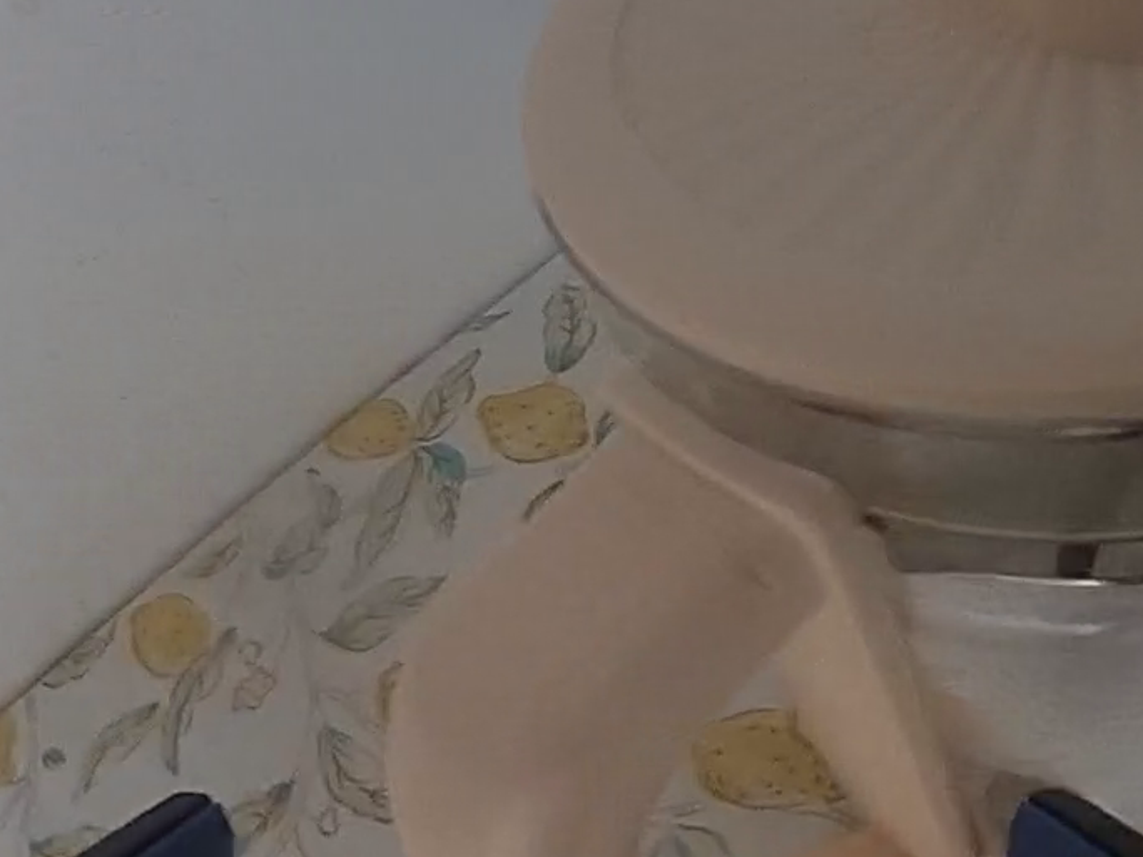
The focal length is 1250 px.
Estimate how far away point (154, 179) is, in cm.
34.2
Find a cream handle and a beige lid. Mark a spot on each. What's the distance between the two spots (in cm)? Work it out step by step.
Cream handle: at (560, 677), depth: about 14.0 cm
Beige lid: at (1061, 74), depth: about 12.5 cm
Gap in the image plane: about 8.6 cm
Depth gap = 14.0 - 12.5 = 1.5 cm
Straight-line distance = sqrt(gap in the image plane^2 + depth gap^2) = sqrt(8.6^2 + 1.5^2) = 8.7 cm
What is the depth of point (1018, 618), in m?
0.143
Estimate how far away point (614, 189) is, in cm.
14.2
